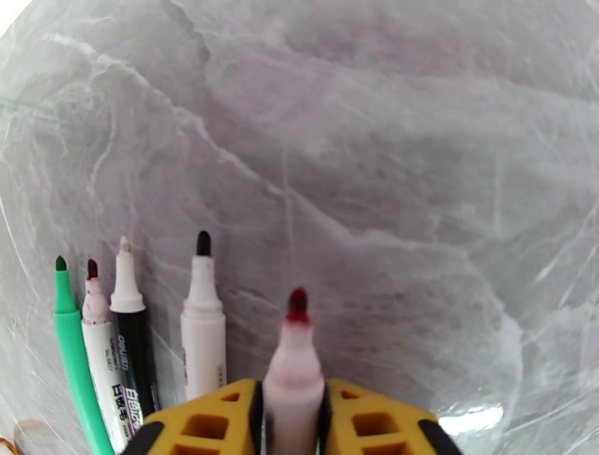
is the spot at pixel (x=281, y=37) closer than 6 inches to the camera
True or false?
true
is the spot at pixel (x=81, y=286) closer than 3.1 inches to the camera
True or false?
false
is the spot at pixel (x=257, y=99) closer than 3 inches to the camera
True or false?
false
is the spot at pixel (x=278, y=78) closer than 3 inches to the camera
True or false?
false
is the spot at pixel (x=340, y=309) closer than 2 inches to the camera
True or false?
false
